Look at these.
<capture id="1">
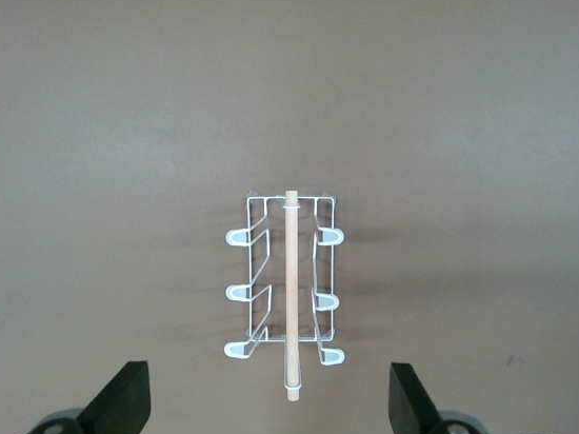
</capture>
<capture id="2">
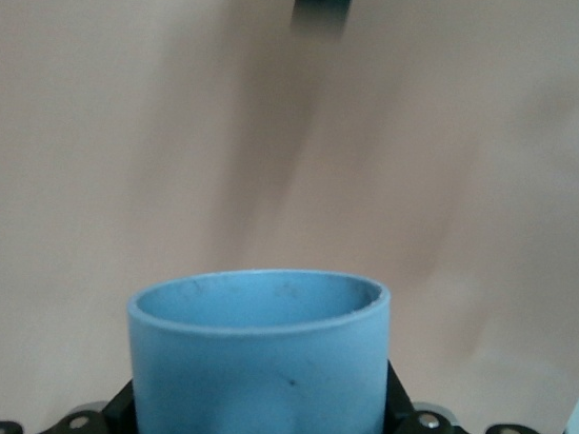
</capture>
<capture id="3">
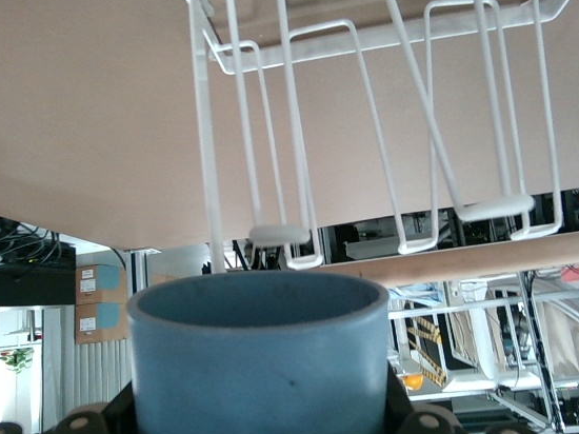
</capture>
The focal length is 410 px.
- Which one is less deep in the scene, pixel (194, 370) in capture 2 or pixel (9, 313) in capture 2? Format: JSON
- {"value": "pixel (194, 370) in capture 2"}
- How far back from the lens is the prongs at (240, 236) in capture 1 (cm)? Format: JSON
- {"value_cm": 48.1}
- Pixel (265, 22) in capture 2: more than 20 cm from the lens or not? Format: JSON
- {"value": true}
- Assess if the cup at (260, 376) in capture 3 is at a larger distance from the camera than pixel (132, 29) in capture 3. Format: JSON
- {"value": false}
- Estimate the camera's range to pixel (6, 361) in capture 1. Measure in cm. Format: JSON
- {"value_cm": 65.6}
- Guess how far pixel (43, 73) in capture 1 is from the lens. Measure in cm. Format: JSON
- {"value_cm": 62.0}
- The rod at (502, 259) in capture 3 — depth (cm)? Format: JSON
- {"value_cm": 17.6}
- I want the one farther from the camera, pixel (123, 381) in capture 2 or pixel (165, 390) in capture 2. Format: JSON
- {"value": "pixel (123, 381) in capture 2"}
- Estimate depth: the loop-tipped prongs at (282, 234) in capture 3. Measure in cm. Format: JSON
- {"value_cm": 30.4}
